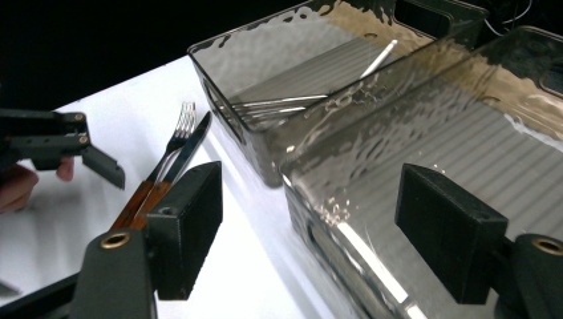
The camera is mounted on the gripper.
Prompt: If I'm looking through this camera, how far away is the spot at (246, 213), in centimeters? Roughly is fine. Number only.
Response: 25

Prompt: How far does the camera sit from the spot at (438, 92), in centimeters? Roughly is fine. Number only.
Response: 24

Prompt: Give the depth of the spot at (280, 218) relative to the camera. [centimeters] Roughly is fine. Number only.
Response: 25

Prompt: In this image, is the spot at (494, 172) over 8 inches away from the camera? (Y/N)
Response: Y

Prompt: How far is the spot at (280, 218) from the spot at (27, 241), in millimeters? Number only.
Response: 238

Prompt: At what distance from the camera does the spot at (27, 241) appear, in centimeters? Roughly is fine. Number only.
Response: 27

